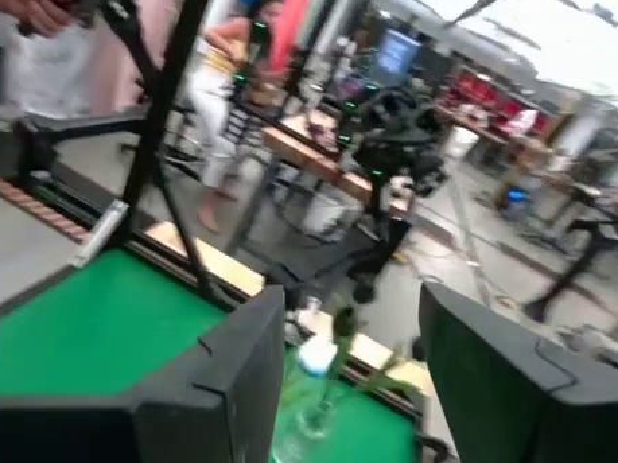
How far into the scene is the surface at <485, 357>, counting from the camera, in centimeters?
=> 7.5 cm.
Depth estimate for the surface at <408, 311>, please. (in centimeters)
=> 319.4 cm.
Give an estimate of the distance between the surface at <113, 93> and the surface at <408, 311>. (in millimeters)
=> 2649 mm.
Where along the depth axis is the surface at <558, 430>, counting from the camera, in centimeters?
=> 5.8 cm.
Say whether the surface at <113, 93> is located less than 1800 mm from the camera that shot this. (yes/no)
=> No.
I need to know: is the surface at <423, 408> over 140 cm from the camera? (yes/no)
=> No.
